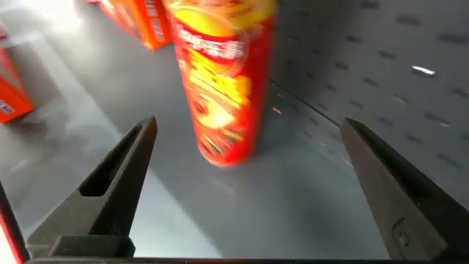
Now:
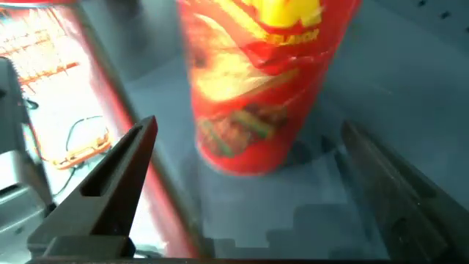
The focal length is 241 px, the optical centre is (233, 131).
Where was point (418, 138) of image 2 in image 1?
[265, 220]
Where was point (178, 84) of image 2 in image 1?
hidden
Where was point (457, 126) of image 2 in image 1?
[296, 202]
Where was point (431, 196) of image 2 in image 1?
on the gripper
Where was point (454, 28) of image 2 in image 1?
[293, 117]
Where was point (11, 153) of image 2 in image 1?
out of view
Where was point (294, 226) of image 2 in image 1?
out of view
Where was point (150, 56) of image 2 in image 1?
[48, 177]
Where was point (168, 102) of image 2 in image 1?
hidden
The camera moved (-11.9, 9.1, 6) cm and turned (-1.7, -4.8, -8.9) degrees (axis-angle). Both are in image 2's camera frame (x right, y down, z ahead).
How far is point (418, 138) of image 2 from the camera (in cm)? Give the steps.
In image 1: (265, 220)
Lens distortion: small
Without the rotation = (265, 220) rotated by (1.7, 4.8, 8.9) degrees = (272, 218)
Disparity in x = 272 - 418 = -146 px
Pixels from centre = 272 - 233 = 39 px
Depth = (focal length * move right - pixels from centre * move ahead) / disparity = (241 * (-11.9) - 39 * 6) / (-146) = (-2867.9 - 234) / (-146) = -3101.9 / (-146) = 21.2 cm
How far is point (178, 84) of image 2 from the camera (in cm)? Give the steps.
In image 1: hidden, so can't triangulate
Depth by eye ~ 22.8 cm
